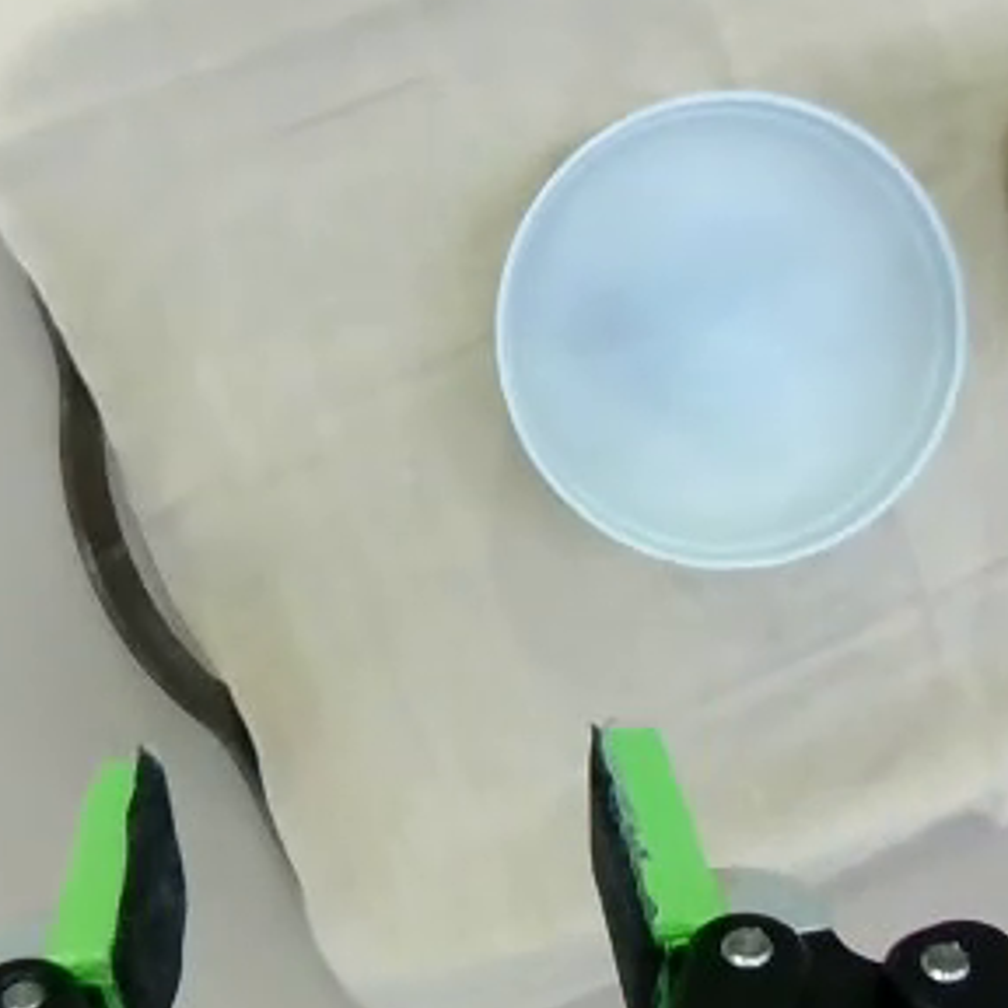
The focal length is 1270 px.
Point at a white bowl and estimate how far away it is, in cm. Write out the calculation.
Pixel: (729, 337)
Opposite edges: (731, 92), (731, 565)
Size in the image = 565 − 92 = 473 px
Actual size ≈ 12.0 cm
Depth = focal length × actual size / size in the image = 1270 × 12.0 / 473 = 32.2 cm
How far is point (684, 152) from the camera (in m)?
0.32
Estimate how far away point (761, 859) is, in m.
0.35
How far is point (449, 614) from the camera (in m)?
0.36
